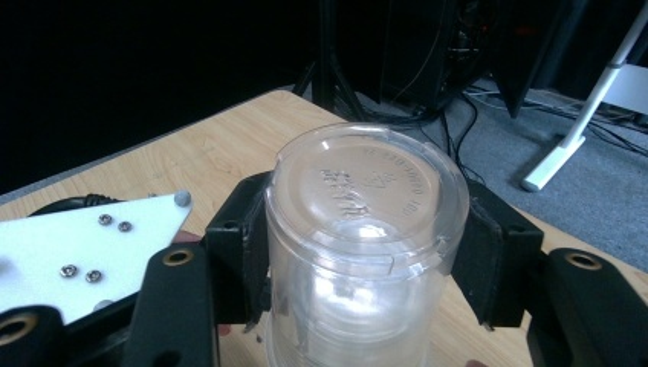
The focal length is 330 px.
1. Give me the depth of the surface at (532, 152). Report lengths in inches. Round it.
about 58 in
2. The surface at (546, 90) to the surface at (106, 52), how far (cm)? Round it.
about 206 cm
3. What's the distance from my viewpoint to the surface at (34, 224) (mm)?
about 117 mm
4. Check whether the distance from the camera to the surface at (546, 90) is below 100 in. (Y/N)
Y
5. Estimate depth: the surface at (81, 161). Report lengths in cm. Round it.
about 98 cm
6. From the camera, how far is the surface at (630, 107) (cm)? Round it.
about 125 cm
